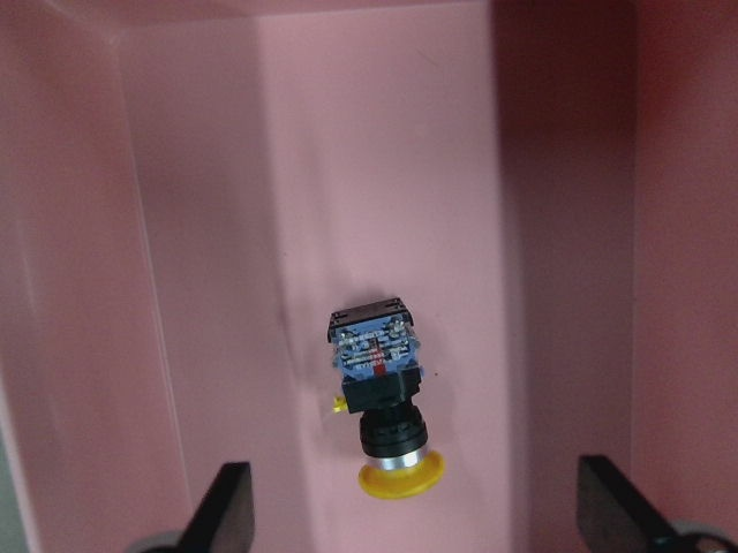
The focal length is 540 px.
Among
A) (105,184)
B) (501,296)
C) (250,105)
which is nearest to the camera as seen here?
(105,184)

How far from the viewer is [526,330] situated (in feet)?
0.812

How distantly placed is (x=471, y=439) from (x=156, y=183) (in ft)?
0.605

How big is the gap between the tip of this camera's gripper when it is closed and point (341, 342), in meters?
0.069

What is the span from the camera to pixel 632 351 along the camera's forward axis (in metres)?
0.252

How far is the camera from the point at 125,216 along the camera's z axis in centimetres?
21.7

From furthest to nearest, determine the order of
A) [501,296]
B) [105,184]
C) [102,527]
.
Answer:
[501,296] > [105,184] > [102,527]

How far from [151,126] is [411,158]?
0.110 metres

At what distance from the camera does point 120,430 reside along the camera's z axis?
0.199 metres

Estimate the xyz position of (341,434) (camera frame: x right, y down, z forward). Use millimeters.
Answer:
(-13, 74, 253)

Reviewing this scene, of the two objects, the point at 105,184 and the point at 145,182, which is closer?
the point at 105,184

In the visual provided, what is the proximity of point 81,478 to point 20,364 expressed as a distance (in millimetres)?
48

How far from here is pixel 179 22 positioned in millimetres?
217

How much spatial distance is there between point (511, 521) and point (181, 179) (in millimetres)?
225

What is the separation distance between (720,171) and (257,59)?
18.3cm

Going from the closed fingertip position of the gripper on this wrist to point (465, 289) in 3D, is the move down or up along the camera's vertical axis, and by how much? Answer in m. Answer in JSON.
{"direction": "up", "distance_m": 0.053}

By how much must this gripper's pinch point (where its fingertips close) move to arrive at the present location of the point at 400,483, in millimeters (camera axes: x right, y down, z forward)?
(0, 28, 64)

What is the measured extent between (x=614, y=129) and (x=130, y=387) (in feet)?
0.752

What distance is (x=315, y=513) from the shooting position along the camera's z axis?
259 mm

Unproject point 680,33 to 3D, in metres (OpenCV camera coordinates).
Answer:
(0.120, -0.094, 0.205)

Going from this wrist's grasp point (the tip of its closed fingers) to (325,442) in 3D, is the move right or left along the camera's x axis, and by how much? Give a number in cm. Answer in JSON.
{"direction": "left", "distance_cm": 3.3}

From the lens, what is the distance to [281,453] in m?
0.253

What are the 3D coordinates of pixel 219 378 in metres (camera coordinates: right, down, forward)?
(-0.069, 0.046, 0.244)

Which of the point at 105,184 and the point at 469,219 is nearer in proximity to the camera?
the point at 105,184

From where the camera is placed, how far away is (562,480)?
10.32 inches

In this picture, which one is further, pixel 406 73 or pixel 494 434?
pixel 494 434

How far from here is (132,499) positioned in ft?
0.666
